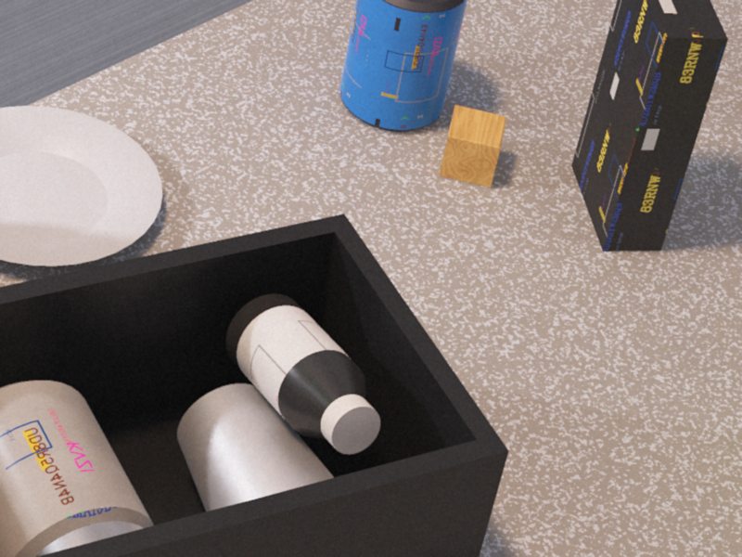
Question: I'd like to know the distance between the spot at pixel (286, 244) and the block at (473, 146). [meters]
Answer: 0.27 m

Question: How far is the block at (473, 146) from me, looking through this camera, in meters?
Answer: 1.62 m

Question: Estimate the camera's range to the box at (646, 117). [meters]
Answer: 1.53 m

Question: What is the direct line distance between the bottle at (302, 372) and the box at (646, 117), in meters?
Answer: 0.34 m

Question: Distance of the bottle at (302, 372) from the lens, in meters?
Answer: 1.32 m

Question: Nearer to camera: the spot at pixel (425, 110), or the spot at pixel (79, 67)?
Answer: the spot at pixel (425, 110)

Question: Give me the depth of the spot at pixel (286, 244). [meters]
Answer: 1.39 m

